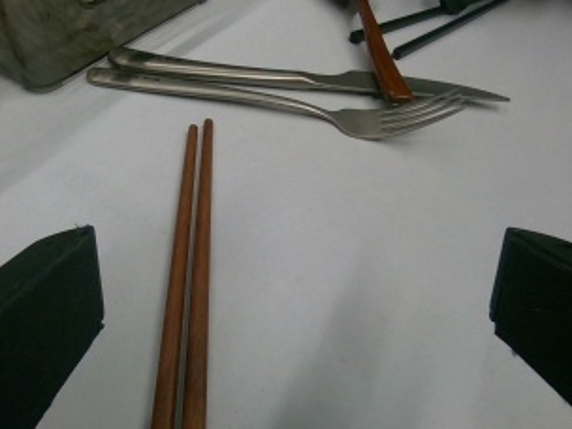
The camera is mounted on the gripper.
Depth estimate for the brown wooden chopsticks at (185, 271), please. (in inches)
It's about 5.9 inches away.
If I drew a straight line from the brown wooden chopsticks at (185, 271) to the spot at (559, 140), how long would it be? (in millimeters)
About 228 millimeters.
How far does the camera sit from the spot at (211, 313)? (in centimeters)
14.2 centimeters, roughly.
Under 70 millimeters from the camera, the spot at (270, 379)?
No.
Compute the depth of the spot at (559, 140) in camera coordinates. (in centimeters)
About 24.7 centimeters.
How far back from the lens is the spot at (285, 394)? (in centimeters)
Somewhere near 13.0 centimeters.
